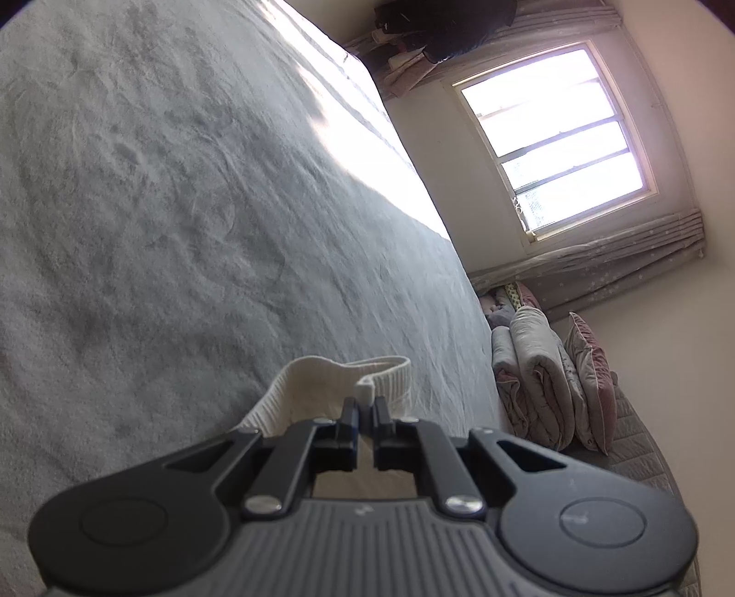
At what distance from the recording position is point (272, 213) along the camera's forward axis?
0.27 meters

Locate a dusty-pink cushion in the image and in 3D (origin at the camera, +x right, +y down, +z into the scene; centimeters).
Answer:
[593,381], at (92.6, 23.4, 114.2)

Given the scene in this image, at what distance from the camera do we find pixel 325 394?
0.18 m

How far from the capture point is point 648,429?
1.27 metres

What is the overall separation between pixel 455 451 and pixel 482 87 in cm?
288.1

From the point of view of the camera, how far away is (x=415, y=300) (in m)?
0.59

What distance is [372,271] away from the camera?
442 millimetres

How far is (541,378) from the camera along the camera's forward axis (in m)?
1.16

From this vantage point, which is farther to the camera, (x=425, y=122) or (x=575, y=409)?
(x=425, y=122)

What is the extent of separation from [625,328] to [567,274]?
63.4cm

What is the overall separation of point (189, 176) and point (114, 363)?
0.14 metres

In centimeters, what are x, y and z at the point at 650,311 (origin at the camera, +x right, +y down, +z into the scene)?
(223.2, -9.7, 197.1)

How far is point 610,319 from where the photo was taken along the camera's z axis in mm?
2170

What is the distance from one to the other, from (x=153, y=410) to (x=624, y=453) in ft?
5.65

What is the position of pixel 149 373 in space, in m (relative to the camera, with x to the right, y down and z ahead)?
(-0.097, 0.023, 0.134)

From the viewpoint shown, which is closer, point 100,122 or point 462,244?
point 100,122

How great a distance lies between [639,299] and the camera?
2137mm

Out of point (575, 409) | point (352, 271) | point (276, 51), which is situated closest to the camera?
point (352, 271)
